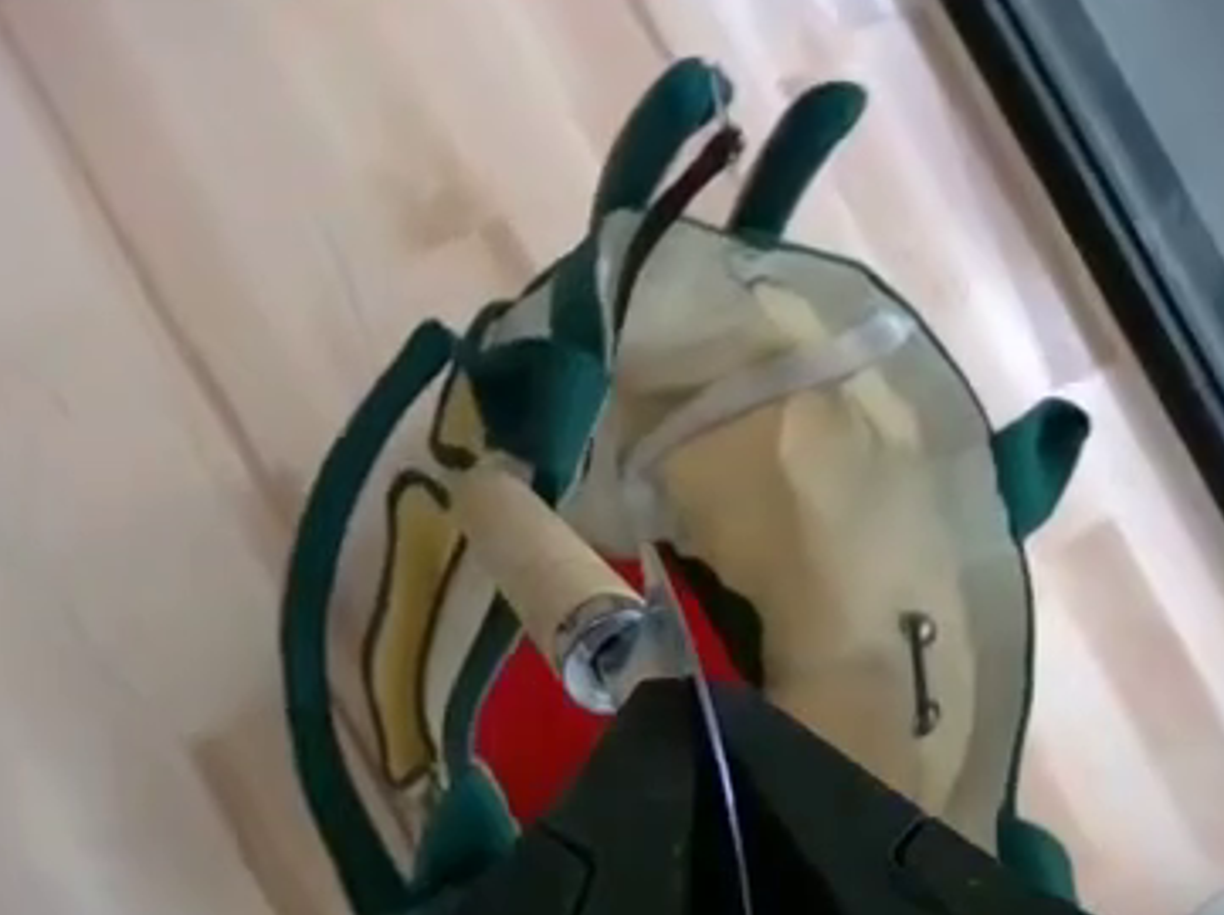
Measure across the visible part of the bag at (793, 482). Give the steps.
Actual size ≈ 18.3 cm
Opposite edges: (310, 503), (1069, 471)
Size in pixels = √((1069 - 310)² + (503 - 471)²) = 760 px
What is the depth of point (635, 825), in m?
0.075
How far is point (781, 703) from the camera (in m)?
0.327
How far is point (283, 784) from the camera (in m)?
0.334
